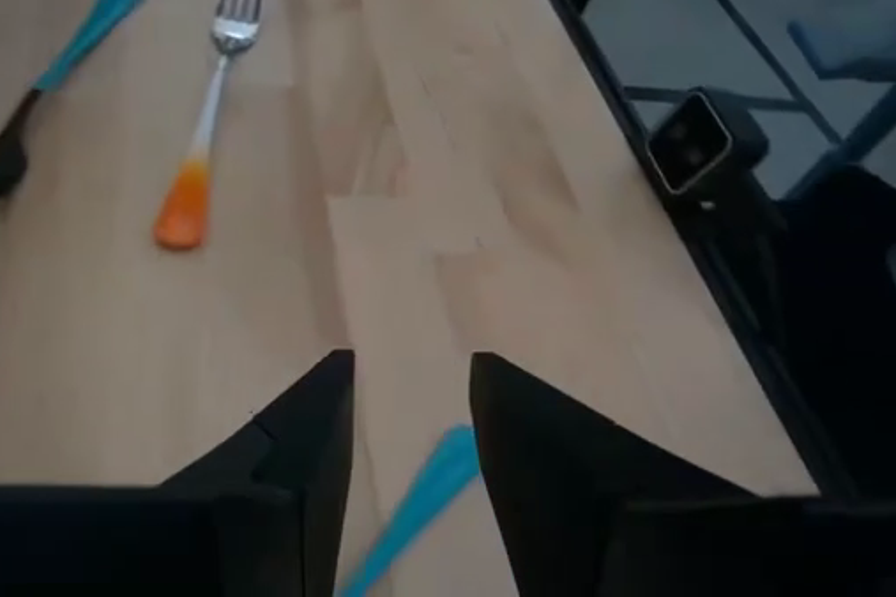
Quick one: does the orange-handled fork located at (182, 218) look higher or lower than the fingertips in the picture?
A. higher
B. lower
A.

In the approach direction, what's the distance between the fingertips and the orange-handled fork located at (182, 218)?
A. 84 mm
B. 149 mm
B.

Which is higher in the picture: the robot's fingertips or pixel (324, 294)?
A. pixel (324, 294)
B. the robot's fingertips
A.

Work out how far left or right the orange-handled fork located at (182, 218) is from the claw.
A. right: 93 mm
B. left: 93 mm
B.

